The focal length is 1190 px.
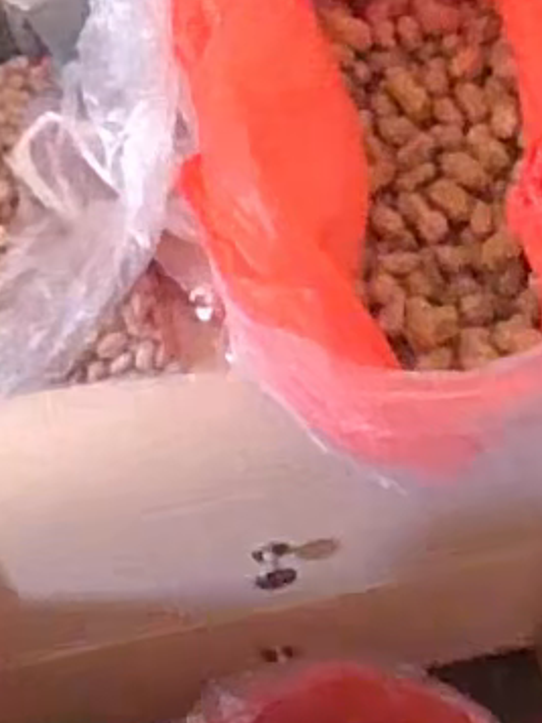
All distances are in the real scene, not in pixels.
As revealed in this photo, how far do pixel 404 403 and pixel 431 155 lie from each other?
0.155 meters

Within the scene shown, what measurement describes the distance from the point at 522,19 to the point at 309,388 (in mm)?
192

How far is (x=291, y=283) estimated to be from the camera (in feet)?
1.540

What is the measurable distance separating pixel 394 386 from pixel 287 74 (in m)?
0.140

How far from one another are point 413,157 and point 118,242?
17.0 cm

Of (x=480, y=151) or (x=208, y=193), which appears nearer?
(x=208, y=193)

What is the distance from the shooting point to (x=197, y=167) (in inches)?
19.48

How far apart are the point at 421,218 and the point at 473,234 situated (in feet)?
0.084

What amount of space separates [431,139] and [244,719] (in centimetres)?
31.6

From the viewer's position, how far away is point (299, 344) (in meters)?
0.472

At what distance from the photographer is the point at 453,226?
0.565 meters

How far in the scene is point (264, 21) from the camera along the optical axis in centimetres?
51.4

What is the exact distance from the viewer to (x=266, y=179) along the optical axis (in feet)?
1.575

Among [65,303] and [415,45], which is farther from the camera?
[415,45]

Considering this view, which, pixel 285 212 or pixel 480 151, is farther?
pixel 480 151

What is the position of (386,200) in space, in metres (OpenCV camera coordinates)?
(0.055, -0.076, 0.571)

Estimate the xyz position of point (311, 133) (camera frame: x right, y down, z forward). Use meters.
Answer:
(0.017, -0.094, 0.503)

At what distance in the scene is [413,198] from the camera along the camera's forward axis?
0.570 meters

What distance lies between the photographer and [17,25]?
0.572 meters

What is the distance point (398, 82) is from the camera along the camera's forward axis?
0.585m

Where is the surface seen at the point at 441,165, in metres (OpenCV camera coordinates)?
(0.080, -0.092, 0.572)
